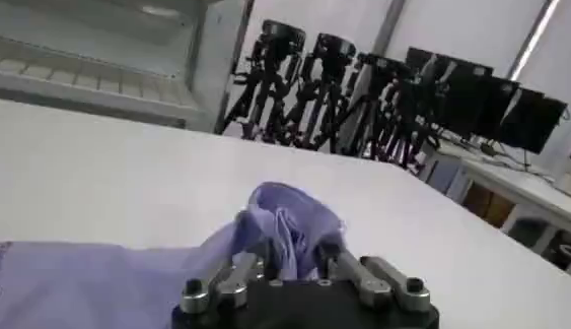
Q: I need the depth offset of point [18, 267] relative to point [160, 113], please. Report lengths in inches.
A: -29
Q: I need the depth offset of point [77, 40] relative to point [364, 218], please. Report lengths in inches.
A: 23
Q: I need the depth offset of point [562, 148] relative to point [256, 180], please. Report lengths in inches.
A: 102
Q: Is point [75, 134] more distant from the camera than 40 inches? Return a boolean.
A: false
